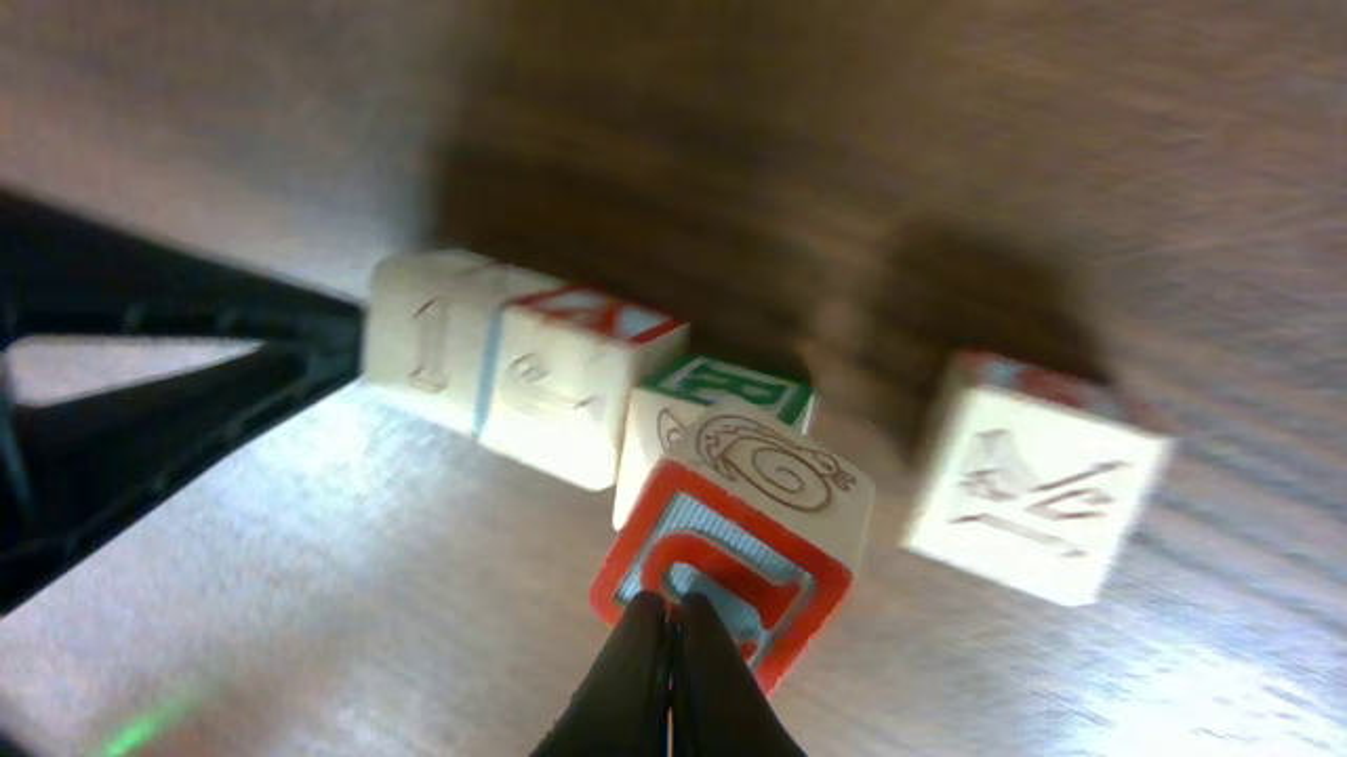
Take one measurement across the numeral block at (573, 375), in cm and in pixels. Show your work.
Physical size ~ 3.8 cm
Endpoints: (535, 467), (607, 297)
Size in pixels = sqrt((607 - 535)**2 + (467 - 297)**2) = 185 px
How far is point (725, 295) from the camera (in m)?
0.15
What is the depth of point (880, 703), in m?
0.15
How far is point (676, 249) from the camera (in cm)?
14.8
